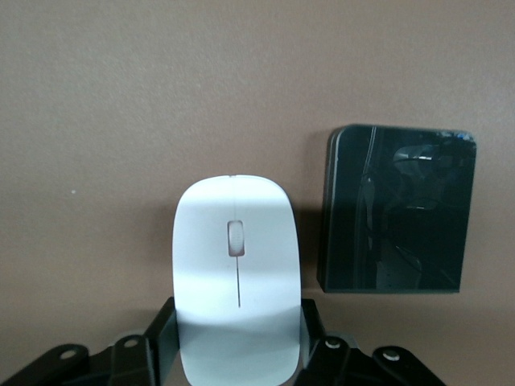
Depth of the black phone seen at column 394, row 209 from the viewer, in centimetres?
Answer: 15.0 cm
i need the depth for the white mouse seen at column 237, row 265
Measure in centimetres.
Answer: 13.7 cm
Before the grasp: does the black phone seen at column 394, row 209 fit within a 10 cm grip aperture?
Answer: yes
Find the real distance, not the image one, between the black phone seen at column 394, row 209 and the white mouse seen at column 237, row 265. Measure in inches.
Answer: 3.1 in
